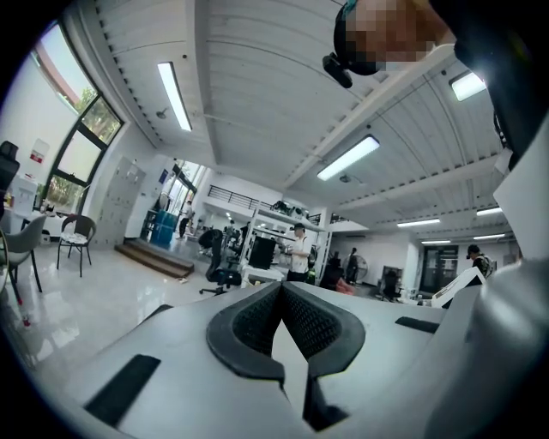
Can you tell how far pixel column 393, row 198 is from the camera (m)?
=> That's 2.42 m.
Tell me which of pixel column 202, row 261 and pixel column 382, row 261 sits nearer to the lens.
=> Pixel column 202, row 261 is in front.
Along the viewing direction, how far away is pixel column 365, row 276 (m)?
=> Estimated at 4.98 m.
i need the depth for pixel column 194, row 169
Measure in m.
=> Looks like 4.78 m.
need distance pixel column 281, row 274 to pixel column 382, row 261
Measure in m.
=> Close to 5.38 m.
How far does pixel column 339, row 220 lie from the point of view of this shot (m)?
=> Pixel column 339, row 220 sits about 5.89 m away.
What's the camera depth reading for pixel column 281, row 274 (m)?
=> Maybe 1.90 m.
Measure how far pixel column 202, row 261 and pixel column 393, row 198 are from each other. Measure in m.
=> The distance is about 4.85 m.
